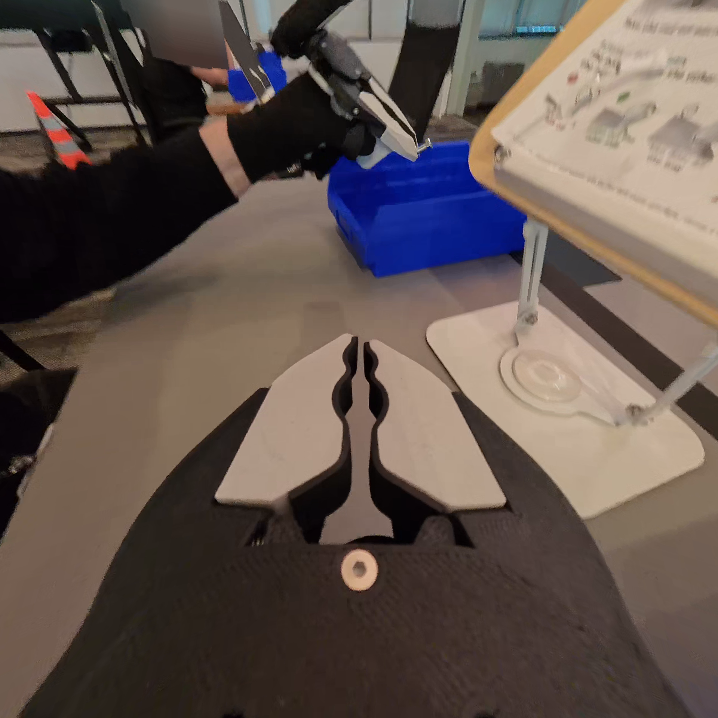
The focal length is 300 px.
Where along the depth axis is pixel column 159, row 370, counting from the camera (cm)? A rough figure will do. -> Approximately 32 centimetres.
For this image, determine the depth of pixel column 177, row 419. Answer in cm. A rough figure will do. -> It's roughly 28 centimetres from the lens.
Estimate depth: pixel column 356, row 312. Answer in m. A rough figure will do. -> 0.38 metres.
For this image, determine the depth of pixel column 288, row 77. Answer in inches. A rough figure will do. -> Its depth is about 80 inches.
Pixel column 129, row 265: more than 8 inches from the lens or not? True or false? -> True
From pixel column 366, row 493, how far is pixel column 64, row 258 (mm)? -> approx 396 millimetres
